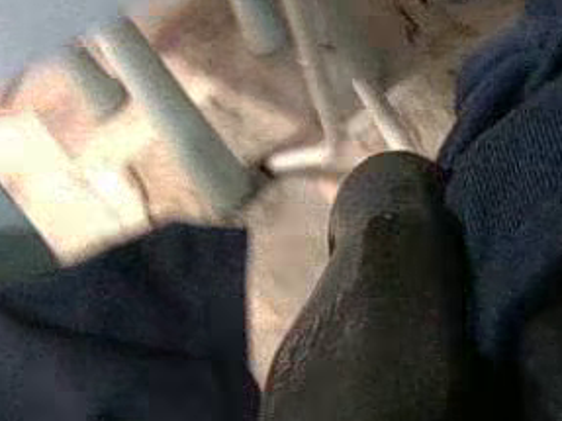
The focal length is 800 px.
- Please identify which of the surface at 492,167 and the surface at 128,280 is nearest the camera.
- The surface at 492,167.
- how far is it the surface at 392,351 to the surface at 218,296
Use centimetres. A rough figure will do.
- 26 centimeters.
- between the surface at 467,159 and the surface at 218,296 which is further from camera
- The surface at 218,296.
